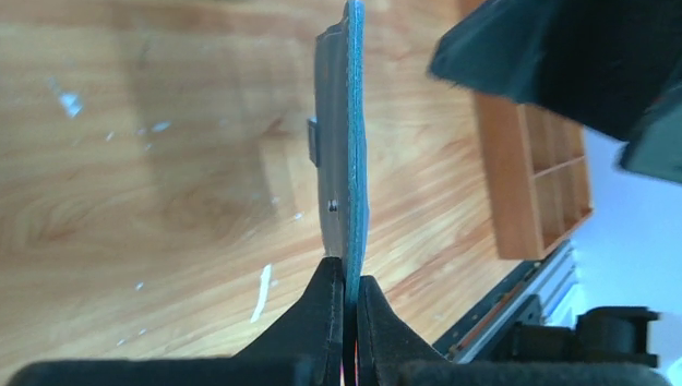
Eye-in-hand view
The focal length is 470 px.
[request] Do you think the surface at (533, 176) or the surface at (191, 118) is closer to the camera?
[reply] The surface at (191, 118).
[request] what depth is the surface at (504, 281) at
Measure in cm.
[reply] 54.4 centimeters.
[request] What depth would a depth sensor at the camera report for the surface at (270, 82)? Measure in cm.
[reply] 29.8 centimeters.
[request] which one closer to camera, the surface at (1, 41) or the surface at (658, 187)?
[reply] The surface at (1, 41).
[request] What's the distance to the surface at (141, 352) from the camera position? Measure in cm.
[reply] 21.7 centimeters.
